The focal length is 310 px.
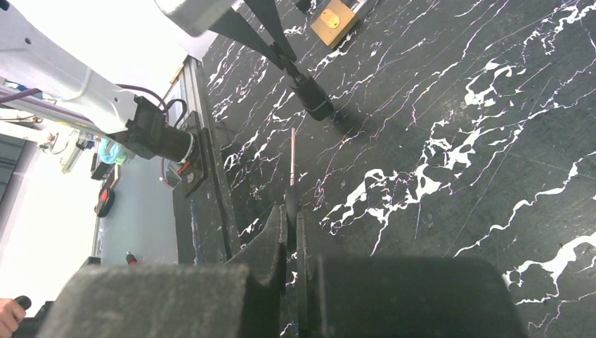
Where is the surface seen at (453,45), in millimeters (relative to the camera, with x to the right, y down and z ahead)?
(145, -118, 281)

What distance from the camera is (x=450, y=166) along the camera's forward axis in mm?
251

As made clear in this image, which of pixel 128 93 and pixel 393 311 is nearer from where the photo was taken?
pixel 393 311

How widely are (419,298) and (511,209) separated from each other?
0.747ft

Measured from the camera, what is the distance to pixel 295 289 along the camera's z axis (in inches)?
12.68

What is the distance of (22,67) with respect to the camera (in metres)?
0.360

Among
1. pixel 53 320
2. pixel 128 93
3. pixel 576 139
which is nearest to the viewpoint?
pixel 53 320

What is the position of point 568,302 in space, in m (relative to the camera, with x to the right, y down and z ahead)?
(0.160, 0.077, 0.179)

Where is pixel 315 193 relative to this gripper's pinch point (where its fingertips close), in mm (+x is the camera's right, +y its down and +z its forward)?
(21, 5, 196)

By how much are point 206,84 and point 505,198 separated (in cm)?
60.4

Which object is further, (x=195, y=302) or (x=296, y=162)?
(x=296, y=162)

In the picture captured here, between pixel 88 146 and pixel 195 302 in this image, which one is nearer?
pixel 195 302

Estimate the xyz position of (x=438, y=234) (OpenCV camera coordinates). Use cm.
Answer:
(11.1, 4.9, 24.1)

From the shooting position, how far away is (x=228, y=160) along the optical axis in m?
0.500

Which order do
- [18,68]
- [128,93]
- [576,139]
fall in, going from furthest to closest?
[128,93] > [18,68] > [576,139]

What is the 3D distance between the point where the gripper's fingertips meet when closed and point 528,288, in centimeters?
16.5

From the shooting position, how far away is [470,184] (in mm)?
236

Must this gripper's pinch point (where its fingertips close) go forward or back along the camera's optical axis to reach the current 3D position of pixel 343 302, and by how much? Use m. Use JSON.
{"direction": "back", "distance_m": 0.114}

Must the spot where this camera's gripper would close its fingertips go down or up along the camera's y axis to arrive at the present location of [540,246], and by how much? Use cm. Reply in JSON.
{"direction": "down", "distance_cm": 2.9}

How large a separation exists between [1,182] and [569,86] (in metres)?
2.679

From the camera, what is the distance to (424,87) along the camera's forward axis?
29.0cm

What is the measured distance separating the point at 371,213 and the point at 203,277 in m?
0.269

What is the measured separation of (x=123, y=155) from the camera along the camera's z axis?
2.910ft

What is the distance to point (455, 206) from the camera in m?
0.238

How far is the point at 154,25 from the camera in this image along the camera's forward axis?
28.10 inches

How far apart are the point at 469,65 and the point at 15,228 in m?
2.528

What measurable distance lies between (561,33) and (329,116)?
0.217 m
